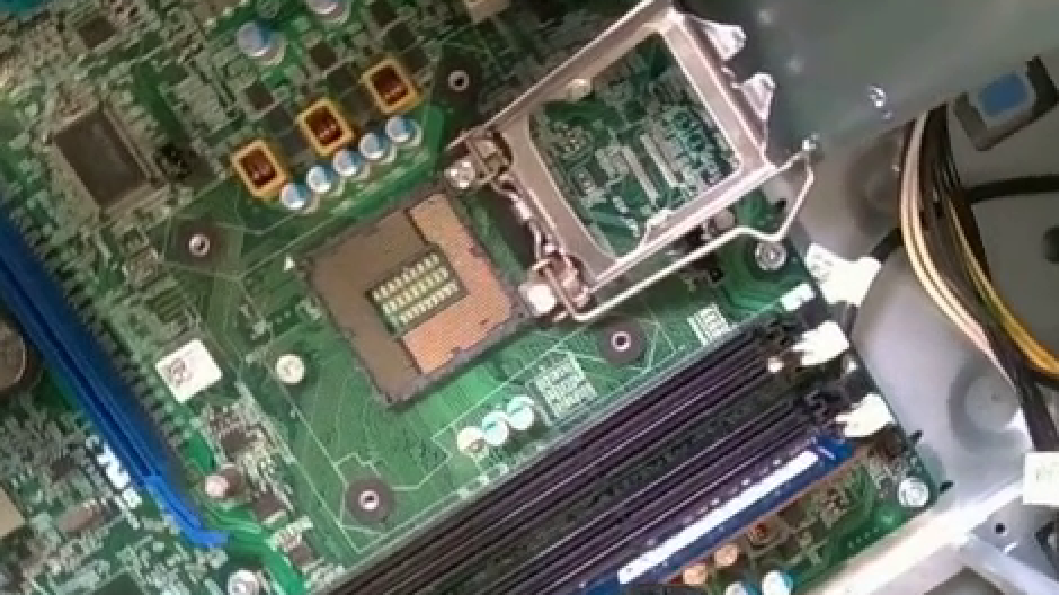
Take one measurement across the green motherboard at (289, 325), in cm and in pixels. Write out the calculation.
Actual size ≈ 15.5 cm
Edges: (20, 19), (451, 508)
Apparent size = sqrt((451 - 20)^2 + (508 - 19)^2) = 652 px
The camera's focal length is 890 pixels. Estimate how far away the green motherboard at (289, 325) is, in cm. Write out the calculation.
Depth = focal length * actual size / apparent size = 890 * 15.5 / 652 = 21.2 cm
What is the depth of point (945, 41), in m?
0.13
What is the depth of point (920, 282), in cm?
23.4
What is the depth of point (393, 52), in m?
0.21
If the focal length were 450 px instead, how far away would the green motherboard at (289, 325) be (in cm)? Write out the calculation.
Depth = focal length * actual size / apparent size = 450 * 15.5 / 652 = 10.7 cm
